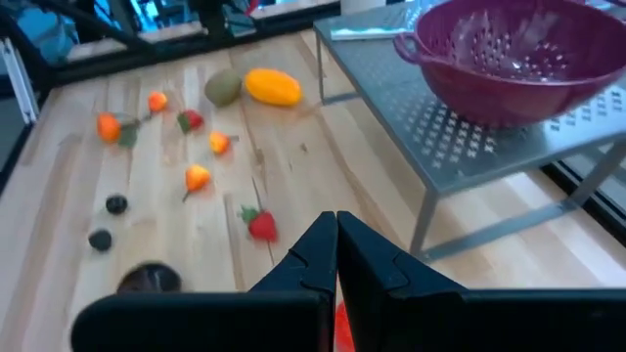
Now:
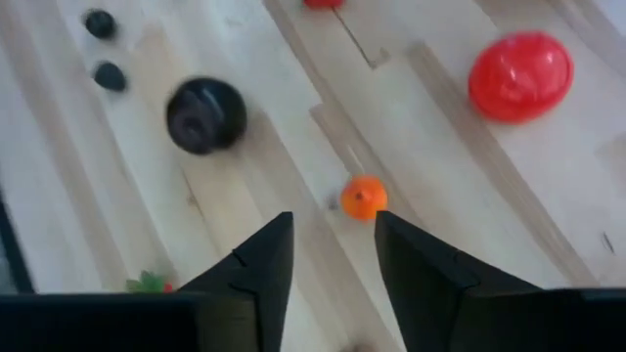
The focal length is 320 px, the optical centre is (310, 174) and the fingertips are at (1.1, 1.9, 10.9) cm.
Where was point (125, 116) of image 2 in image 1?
[93, 272]
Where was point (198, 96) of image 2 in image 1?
[149, 275]
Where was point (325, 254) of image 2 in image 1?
out of view
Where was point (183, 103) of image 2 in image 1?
[137, 277]
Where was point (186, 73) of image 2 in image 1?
[154, 254]
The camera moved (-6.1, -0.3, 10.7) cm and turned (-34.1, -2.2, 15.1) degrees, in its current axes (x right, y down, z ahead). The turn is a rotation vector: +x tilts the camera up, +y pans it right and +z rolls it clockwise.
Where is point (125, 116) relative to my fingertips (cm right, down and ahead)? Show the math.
Match in image 1: (93, 272)
Lens distortion: small, but the parallax is too slight for a reliable depth
Depth by eye ≈ 29.1 cm
Right of the camera = (x − centre x) × depth / focal length = (125 − 310) × 29.1 / 320 = -16.8 cm
Down from the camera = (y − centre y) × depth / focal length = (116 − 174) × 29.1 / 320 = -5.3 cm
From the fingertips = (right, down, depth) − fingertips = (-16.8, -5.3, 29.1) − (1.1, 1.9, 10.9) = (-17.9, -7.2, 18.2) cm
Would closing now pinch that exact spot? no
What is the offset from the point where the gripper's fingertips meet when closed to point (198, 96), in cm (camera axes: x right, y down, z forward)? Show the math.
Match in image 1: (149, 275)
Lens distortion: small
Without the rotation = (149, 275) rotated by (34.1, 2.2, -15.1) degrees = (175, 117)
Disparity in x = 175 − 198 = -23 px
Pixels from centre = 175 − 310 = -135 px
Depth = (focal length × move right − pixels from centre × move ahead) / disparity = (320 × (-6.1) − (-135) × 10.7) / (-23) = (-1952 − (-1444.5)) / (-23) = -507.5 / (-23) = 22.1 cm
Right of the camera = (x − centre x) × depth / focal length = (198 − 310) × 22.1 / 320 = -7.7 cm
Down from the camera = (y − centre y) × depth / focal length = (96 − 174) × 22.1 / 320 = -5.4 cm
From the fingertips = (right, down, depth) − fingertips = (-7.7, -5.4, 22.1) − (1.1, 1.9, 10.9) = (-8.8, -7.3, 11.2) cm
Would closing now pinch that exact spot? no
